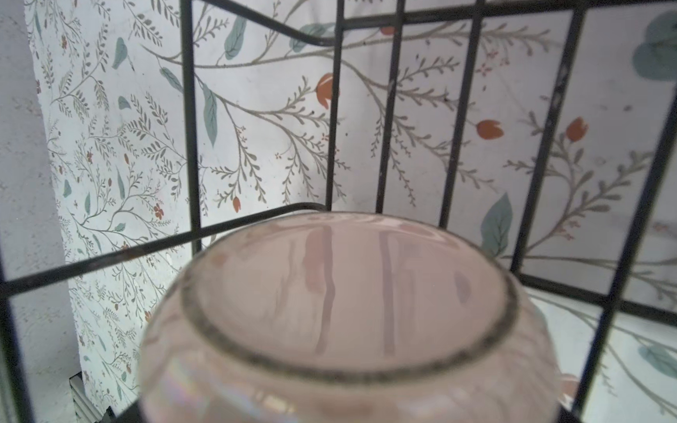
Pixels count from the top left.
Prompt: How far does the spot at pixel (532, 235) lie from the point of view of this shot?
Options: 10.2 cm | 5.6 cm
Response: 10.2 cm

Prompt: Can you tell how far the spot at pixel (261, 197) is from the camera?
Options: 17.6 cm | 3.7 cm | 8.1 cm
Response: 17.6 cm

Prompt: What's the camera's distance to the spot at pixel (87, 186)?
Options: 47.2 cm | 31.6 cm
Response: 31.6 cm

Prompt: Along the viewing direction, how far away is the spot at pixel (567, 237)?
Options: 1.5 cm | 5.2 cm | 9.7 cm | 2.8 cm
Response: 9.7 cm

